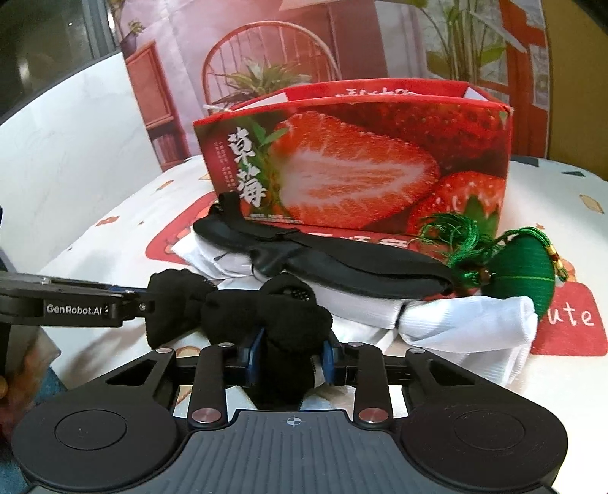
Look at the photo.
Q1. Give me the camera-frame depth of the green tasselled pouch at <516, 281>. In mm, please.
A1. About 132 millimeters.

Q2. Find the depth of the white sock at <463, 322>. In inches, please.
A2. The depth is 4.9 inches.

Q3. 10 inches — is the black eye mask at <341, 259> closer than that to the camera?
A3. Yep.

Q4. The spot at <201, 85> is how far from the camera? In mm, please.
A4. Its depth is about 738 millimeters.

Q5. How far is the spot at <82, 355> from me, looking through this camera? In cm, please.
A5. Somewhere near 19.8 centimeters.

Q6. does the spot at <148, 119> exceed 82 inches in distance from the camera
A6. Nope.

